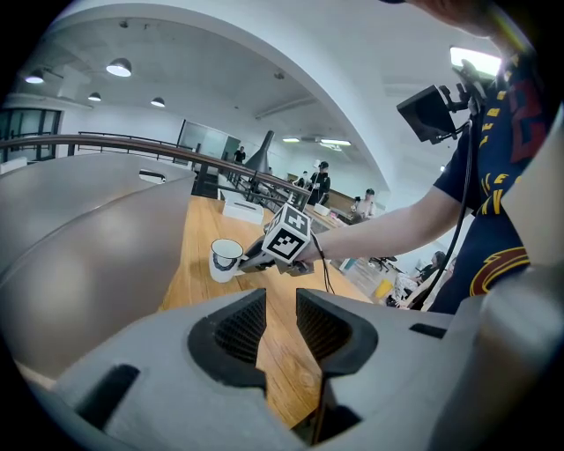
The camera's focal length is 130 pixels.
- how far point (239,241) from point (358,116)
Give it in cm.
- roughly 227.5 cm
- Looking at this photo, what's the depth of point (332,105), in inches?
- roughly 48.6 in
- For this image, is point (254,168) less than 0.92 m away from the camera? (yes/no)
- yes
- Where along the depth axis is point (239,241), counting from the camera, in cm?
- roughly 51.0 cm
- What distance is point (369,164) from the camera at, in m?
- roughly 2.484 m
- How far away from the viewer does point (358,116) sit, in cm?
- roughly 144.2 cm
